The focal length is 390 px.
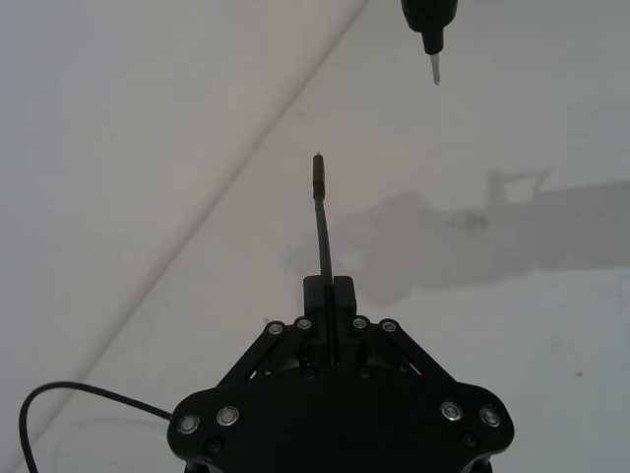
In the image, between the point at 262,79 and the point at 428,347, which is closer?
the point at 428,347

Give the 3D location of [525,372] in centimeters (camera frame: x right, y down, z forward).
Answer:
(11.6, 7.4, 21.1)

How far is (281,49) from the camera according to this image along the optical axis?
1.701 feet

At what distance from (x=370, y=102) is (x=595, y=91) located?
213 mm

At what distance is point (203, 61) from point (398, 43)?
0.838 ft

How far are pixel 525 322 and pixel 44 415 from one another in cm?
43.1

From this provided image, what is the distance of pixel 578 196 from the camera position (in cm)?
26.9

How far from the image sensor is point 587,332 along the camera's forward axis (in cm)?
21.2

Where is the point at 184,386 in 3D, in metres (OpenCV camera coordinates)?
(-0.107, 0.123, 0.319)

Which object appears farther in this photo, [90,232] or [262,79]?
[262,79]

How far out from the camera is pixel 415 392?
0.352 ft

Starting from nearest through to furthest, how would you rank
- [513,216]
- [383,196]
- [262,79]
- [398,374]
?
[398,374] → [513,216] → [383,196] → [262,79]

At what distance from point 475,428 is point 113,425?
0.338 meters

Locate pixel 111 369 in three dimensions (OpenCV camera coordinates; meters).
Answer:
(-0.195, 0.126, 0.370)

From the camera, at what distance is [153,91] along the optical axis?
397mm

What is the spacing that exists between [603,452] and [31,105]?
0.450 meters

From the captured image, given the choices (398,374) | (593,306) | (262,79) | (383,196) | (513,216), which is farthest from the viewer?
(262,79)

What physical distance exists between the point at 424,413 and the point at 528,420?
13.5cm

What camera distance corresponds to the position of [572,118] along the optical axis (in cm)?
31.7

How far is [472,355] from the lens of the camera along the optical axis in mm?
227

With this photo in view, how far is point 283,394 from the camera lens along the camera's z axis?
4.25 inches

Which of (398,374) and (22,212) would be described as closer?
(398,374)

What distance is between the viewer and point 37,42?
0.318 meters
